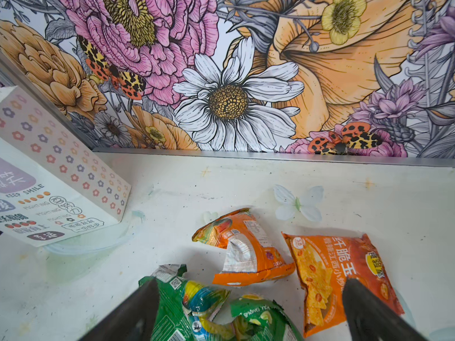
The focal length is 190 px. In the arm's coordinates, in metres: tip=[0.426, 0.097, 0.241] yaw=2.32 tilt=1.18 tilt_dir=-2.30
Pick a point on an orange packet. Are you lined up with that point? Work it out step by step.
Orange packet: pixel (255, 263)
Where the gripper would land if lowered straight down: (279, 326)
Offset right in the image ≈ -0.028 m
Offset up in the image ≈ 0.070 m
Image right, in the arm's axes = (cos(yaw), sin(yaw)) = (cos(2.32), sin(2.32)) = (-0.681, 0.732)
Image up, in the arm's axes = (-sin(yaw), cos(yaw)) = (-0.732, -0.681)
Move = offset right · image right + offset up · image up = -0.028 · (-0.681, 0.732) + 0.070 · (-0.732, -0.681) = (-0.032, -0.068) m
Target = tip + move = (0.426, 0.097) + (-0.032, -0.068) = (0.394, 0.029) m
Distance to move = √((-0.032)² + (-0.068)²) = 0.075 m
Lined up (within 0.02 m)? 0.075 ≥ 0.02, so no
